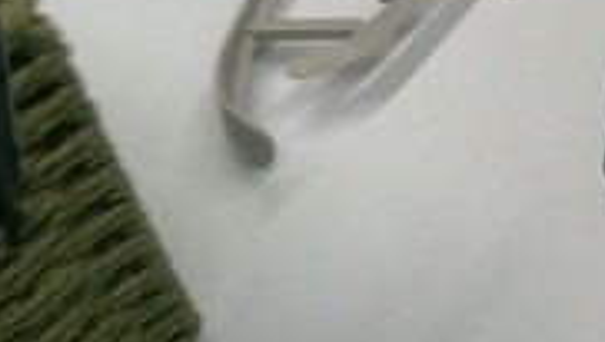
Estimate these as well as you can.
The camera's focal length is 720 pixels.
Work out how far the spot at (596, 224) is from the camera's viewpoint. In cm, please. No need to be exact.
22 centimeters

Depth estimate for the spot at (443, 317), please. In cm, please. No need to be exact.
21 centimeters

Estimate depth: the spot at (300, 257). In cm, please. No need to be exact.
23 centimeters

What's the straight distance from the spot at (443, 317) over to the spot at (596, 224) (cm)? No need to be exact.
5 centimeters

Compute the norm of the vector from the spot at (201, 104) to the spot at (523, 28). In cm, please. No need to be exact.
13 centimeters

Say the depth of the spot at (523, 28). In cm, please. No need to be exact.
28 centimeters

the depth at the spot at (387, 320) (cm)? No need to be exact.
21 centimeters

Find the real distance, not the image one, between the spot at (387, 320) and the spot at (300, 257). In cm, please. No need to be exact.
3 centimeters

